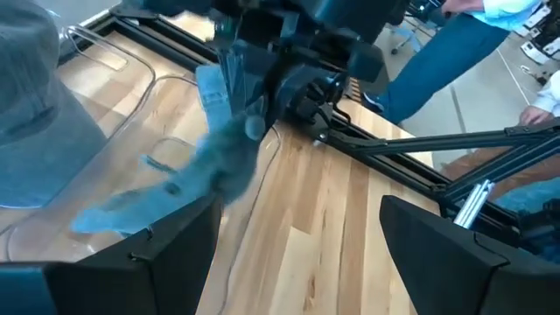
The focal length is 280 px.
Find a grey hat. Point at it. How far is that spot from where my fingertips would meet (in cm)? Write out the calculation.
Where the fingertips would meet: at (308, 209), depth ~ 11.0 cm
Grey hat: at (53, 138), depth ~ 29.6 cm
Ahead = object depth - fingertip depth = 29.6 - 11.0 = 18.6 cm
Right of the fingertips ~ -25.1 cm
Down from the fingertips ~ -4.2 cm
Distance = sqrt(ahead**2 + right**2 + down**2) = sqrt(18.6**2 + (-25.1)**2 + (-4.2)**2) = 31.5 cm
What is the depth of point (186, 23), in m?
0.570
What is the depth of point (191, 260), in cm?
7.9
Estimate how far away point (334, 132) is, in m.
0.558
